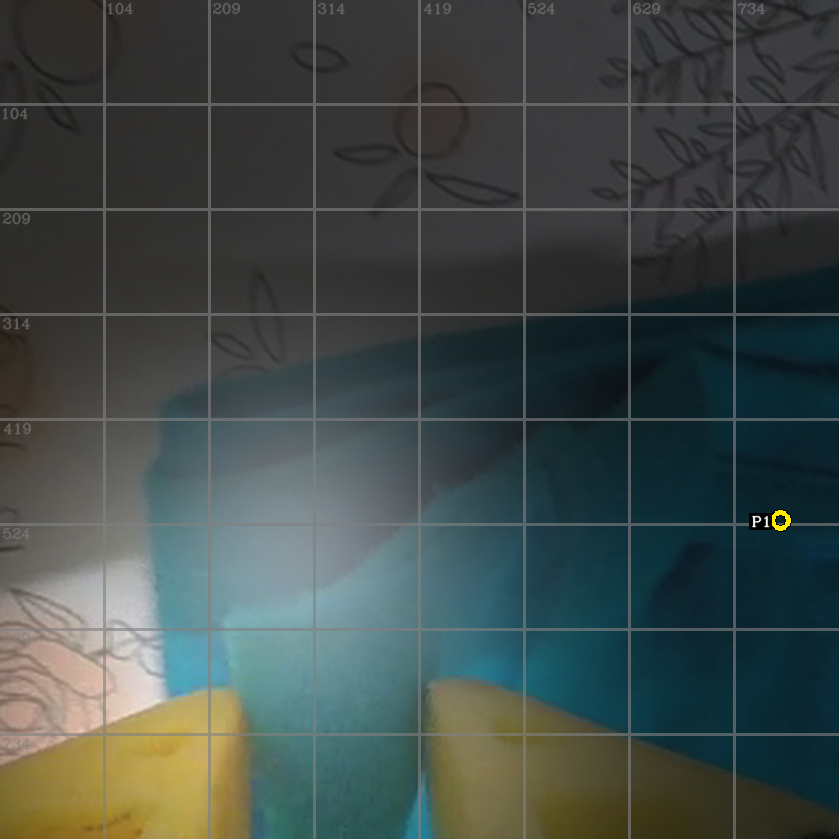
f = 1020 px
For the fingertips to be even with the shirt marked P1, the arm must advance 3 cm.
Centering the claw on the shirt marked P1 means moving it 5 cm to the right and 0 cm up.
